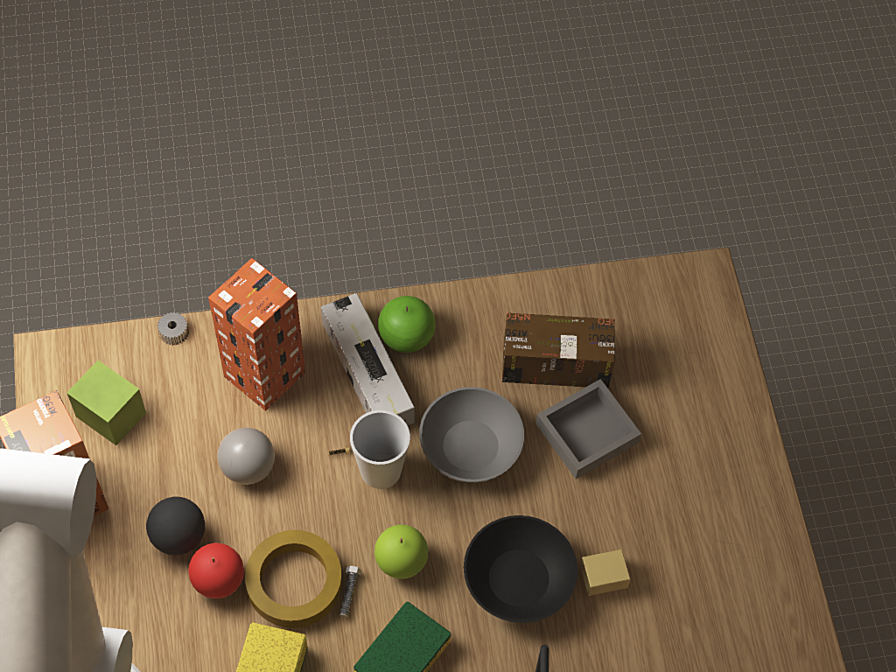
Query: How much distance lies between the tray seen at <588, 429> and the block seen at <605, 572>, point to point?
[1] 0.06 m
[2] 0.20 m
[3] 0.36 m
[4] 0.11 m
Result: 2
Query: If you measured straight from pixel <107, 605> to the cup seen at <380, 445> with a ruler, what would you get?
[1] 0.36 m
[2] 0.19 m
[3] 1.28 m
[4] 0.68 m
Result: 1
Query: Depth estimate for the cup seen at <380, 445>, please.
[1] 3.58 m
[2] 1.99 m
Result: 2
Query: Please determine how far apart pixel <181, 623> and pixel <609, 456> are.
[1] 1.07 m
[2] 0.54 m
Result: 2
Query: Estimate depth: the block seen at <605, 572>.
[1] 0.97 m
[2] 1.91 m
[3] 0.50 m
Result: 2
